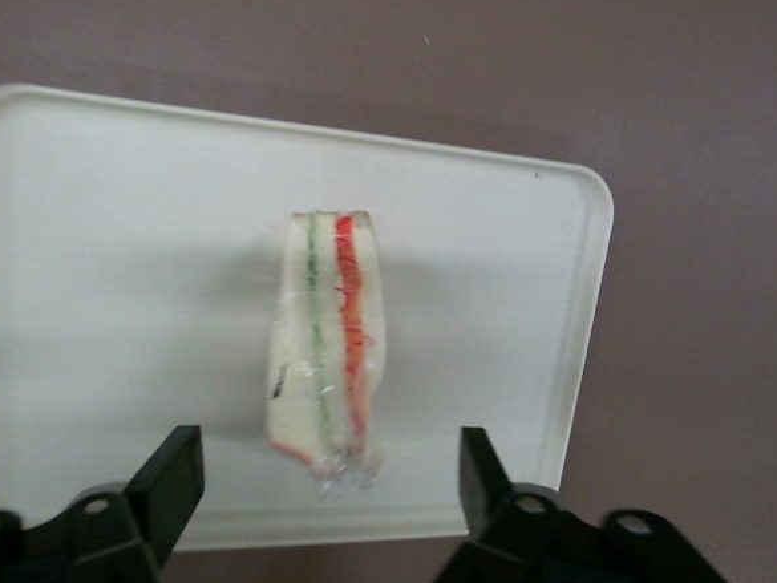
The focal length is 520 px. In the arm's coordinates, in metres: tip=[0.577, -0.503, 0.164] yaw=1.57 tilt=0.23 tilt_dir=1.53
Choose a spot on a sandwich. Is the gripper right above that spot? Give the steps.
Sandwich: at (323, 363)
Spot straight below the gripper: (303, 349)
Error right in the image ≈ 0.010 m
Error up in the image ≈ -0.006 m
Image right, in the arm's axes = (cos(yaw), sin(yaw)) = (cos(1.57), sin(1.57)) = (0.001, 1.000)
Image up, in the arm's axes = (-sin(yaw), cos(yaw)) = (-1.000, 0.001)
Move = error right · image right + error up · image up = 0.010 · (0.001, 1.000) + (-0.006) · (-1.000, 0.001) = (0.006, 0.010) m
Target = tip + move = (0.577, -0.503) + (0.006, 0.010) = (0.583, -0.493) m
Distance to move = √(0.006² + 0.010²) = 0.012 m
Lined up (within 0.02 m)? 0.012 < 0.02, so yes
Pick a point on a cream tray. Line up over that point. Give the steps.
Cream tray: at (104, 283)
Spot straight below the gripper: (303, 349)
Error right in the image ≈ -0.102 m
Error up in the image ≈ 0.028 m
Image right, in the arm's axes = (cos(yaw), sin(yaw)) = (cos(1.57), sin(1.57)) = (0.001, 1.000)
Image up, in the arm's axes = (-sin(yaw), cos(yaw)) = (-1.000, 0.001)
Move = error right · image right + error up · image up = -0.102 · (0.001, 1.000) + 0.028 · (-1.000, 0.001) = (-0.028, -0.102) m
Target = tip + move = (0.577, -0.503) + (-0.028, -0.102) = (0.549, -0.605) m
Distance to move = √((-0.028)² + (-0.102)²) = 0.106 m
Lined up already (within 0.02 m)? 0.106 ≥ 0.02, so no
